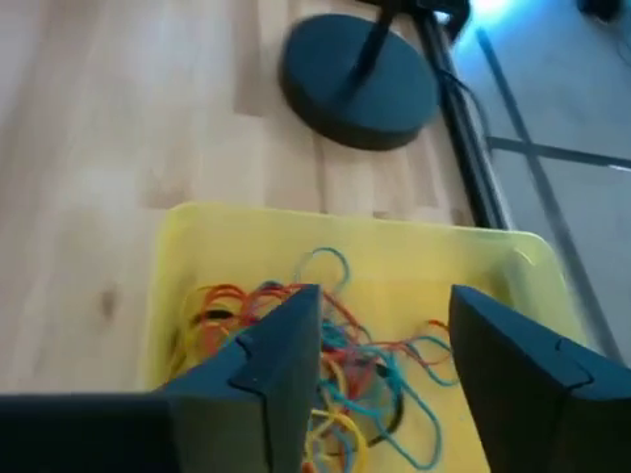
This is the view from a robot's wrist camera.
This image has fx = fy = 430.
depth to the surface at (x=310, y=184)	0.344 m.
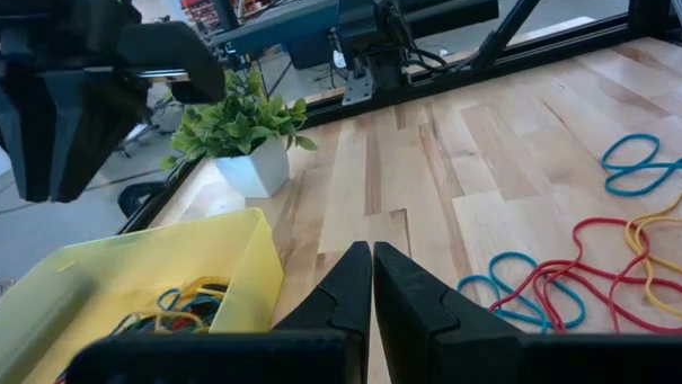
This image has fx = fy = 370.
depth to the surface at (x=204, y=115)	0.383 m.
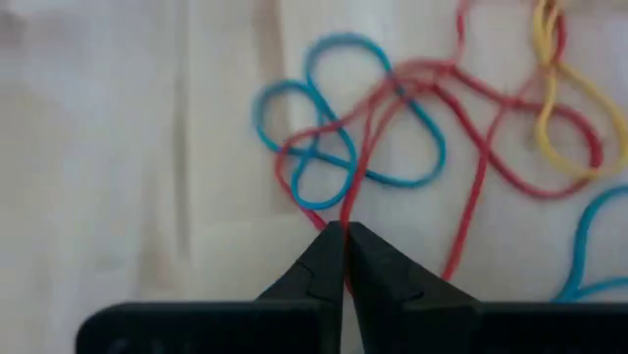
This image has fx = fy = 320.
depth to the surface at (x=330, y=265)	0.072 m.
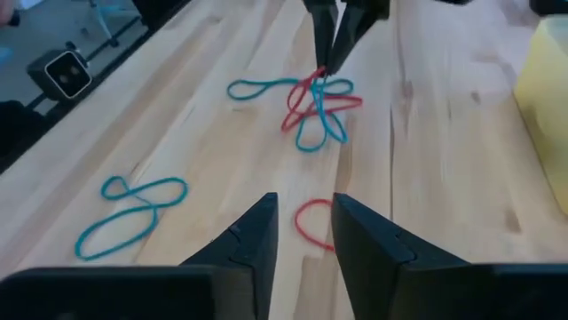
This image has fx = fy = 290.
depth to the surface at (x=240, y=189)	0.246 m.
